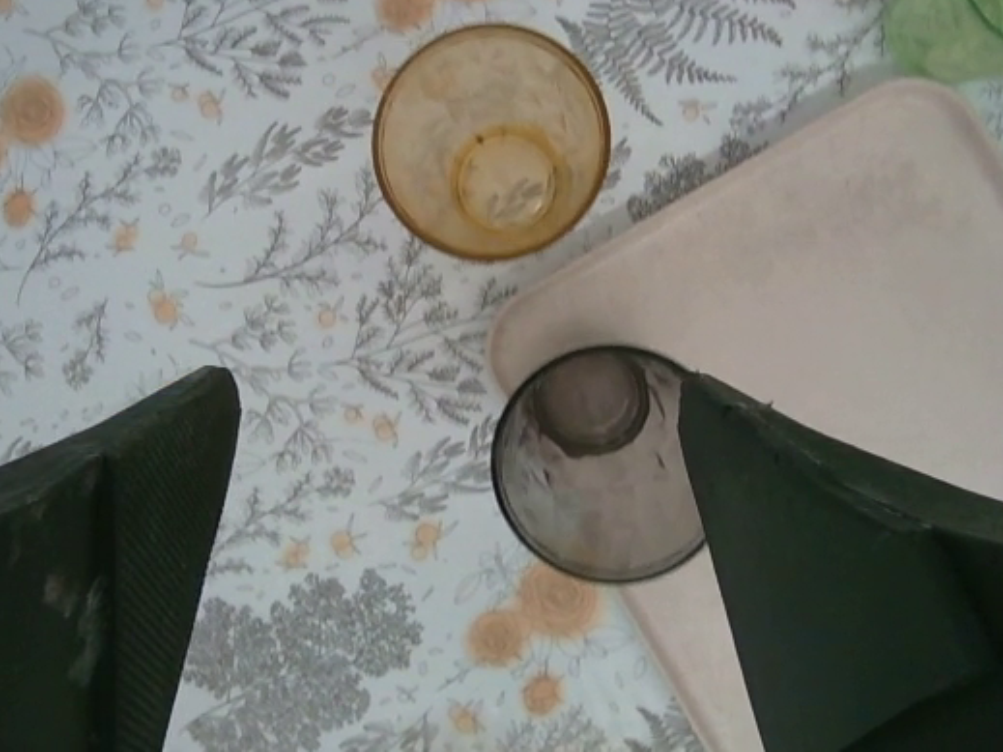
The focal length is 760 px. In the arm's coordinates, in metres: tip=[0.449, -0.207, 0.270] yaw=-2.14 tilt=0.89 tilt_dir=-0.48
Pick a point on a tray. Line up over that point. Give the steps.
Tray: pixel (870, 277)
Where the gripper would land: (513, 330)
Error right in the image ≈ 0.179 m
Error up in the image ≈ 0.027 m
Image right, in the arm's axes = (cos(yaw), sin(yaw)) = (cos(-2.14), sin(-2.14)) = (-0.539, -0.842)
Image up, in the arm's axes = (-sin(yaw), cos(yaw)) = (0.842, -0.539)
Move = error right · image right + error up · image up = 0.179 · (-0.539, -0.842) + 0.027 · (0.842, -0.539) = (-0.074, -0.165) m
New position = tip + move = (0.449, -0.207) + (-0.074, -0.165) = (0.375, -0.372) m
Distance to move = √((-0.074)² + (-0.165)²) = 0.181 m
Lined up before the move (within 0.02 m)? 0.181 ≥ 0.02, so no
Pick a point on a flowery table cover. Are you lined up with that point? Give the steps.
Flowery table cover: pixel (105, 182)
Where the gripper would land: (513, 330)
Error right in the image ≈ -0.231 m
Error up in the image ≈ 0.083 m
Image right, in the arm's axes = (cos(yaw), sin(yaw)) = (cos(-2.14), sin(-2.14)) = (-0.539, -0.842)
Image up, in the arm's axes = (-sin(yaw), cos(yaw)) = (0.842, -0.539)
Move = error right · image right + error up · image up = -0.231 · (-0.539, -0.842) + 0.083 · (0.842, -0.539) = (0.194, 0.150) m
New position = tip + move = (0.449, -0.207) + (0.194, 0.150) = (0.643, -0.057) m
Distance to move = √(0.194² + 0.150²) = 0.245 m
Lined up (within 0.02 m)? 0.245 ≥ 0.02, so no
